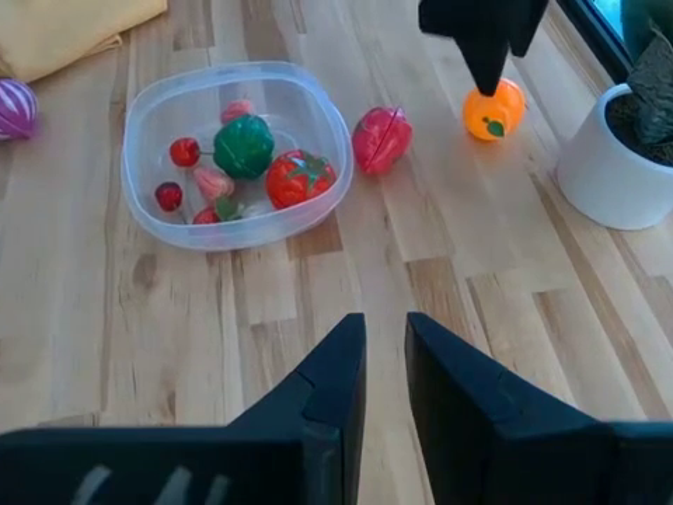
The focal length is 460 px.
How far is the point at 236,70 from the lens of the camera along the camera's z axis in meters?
0.410

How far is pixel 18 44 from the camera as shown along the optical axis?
17.39 inches

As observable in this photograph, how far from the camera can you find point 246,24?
1.698 ft

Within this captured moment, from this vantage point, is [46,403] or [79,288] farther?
[79,288]

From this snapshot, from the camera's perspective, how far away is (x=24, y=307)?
0.343 m

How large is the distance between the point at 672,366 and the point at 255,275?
1.047ft

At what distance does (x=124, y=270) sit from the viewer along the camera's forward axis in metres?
0.360

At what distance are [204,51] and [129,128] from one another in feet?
0.556

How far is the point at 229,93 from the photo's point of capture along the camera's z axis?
41.3cm

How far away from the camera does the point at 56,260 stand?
1.191ft

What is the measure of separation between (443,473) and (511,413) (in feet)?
0.077

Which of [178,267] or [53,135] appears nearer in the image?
[178,267]

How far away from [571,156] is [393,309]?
0.205 metres

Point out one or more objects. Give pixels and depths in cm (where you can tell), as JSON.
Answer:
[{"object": "clear round tupperware", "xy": [159, 198]}, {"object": "white pot", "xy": [634, 169], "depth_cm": 33.3}]

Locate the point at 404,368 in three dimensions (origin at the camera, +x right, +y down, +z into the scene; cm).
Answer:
(4.9, 8.3, 32.5)

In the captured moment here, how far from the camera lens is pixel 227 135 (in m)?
0.369

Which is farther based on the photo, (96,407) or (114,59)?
(114,59)

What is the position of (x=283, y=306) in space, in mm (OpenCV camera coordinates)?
(-39, 41, 347)
